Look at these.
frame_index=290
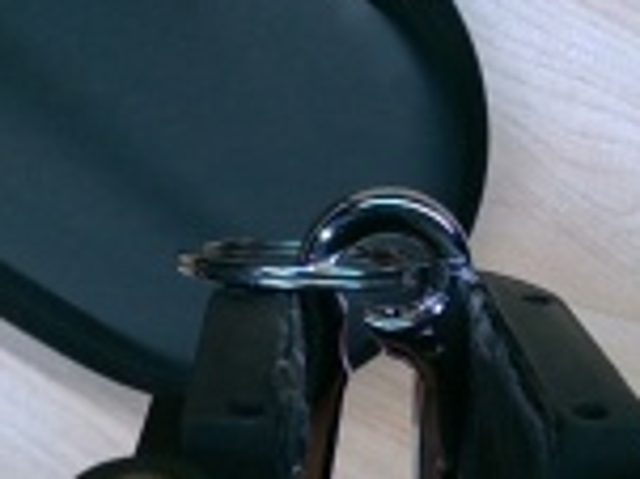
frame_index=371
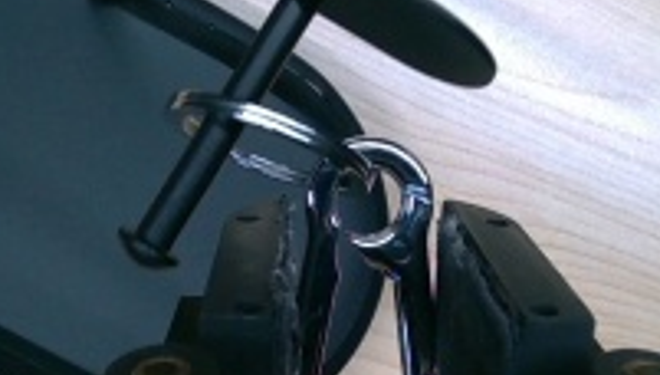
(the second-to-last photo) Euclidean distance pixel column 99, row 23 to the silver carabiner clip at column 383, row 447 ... 161 millimeters
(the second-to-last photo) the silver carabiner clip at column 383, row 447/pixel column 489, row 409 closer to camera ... Pixel column 489, row 409
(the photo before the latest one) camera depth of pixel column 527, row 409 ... 79 millimeters
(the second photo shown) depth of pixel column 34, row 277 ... 276 millimeters
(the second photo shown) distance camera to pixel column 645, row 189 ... 291 millimeters
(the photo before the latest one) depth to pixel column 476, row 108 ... 286 millimeters
